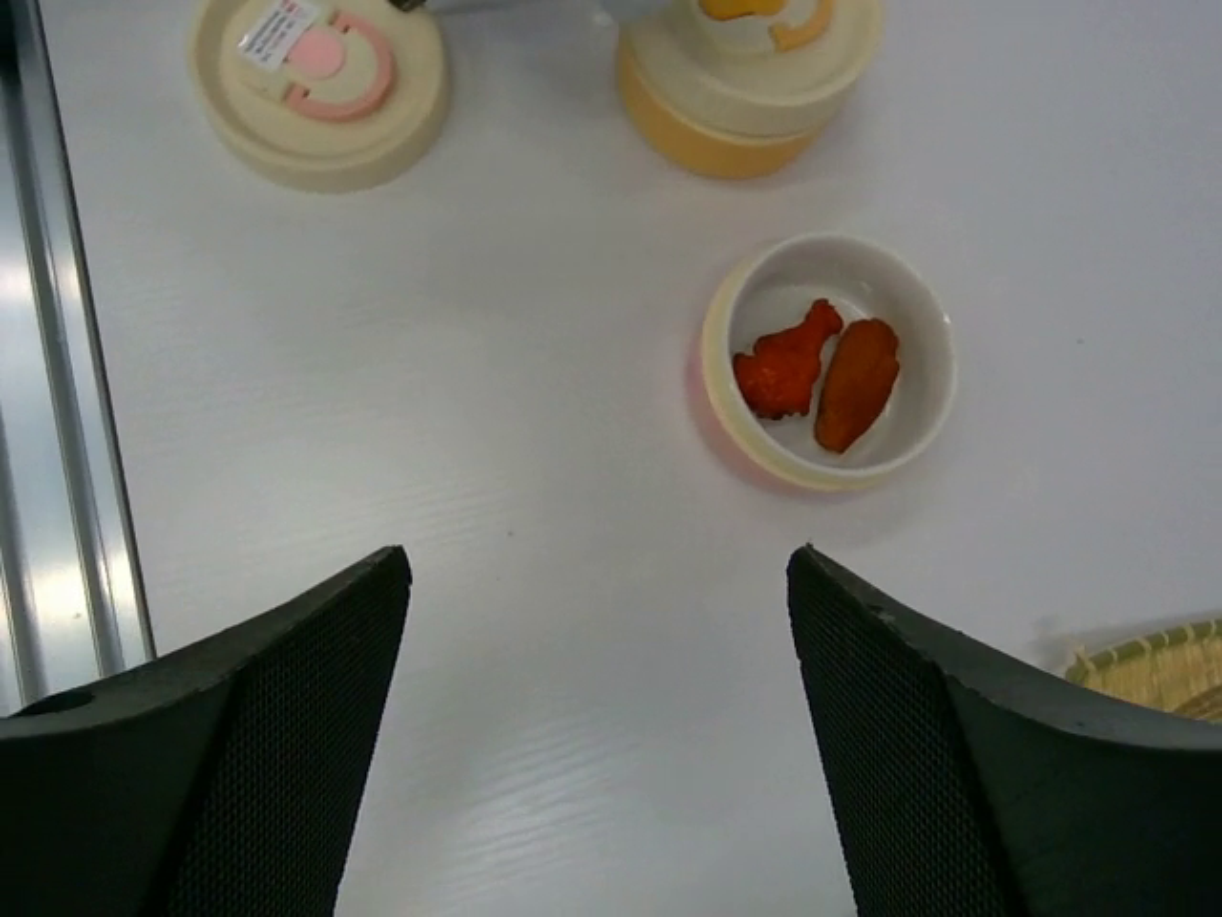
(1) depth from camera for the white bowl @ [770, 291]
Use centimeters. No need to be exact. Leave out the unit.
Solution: 35
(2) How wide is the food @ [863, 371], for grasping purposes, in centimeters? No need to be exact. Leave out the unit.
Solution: 3
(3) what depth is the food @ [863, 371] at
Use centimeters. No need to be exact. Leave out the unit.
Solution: 35
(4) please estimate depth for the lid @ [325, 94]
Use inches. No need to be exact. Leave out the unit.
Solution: 14
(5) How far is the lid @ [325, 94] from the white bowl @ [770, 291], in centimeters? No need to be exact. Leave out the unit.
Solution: 23
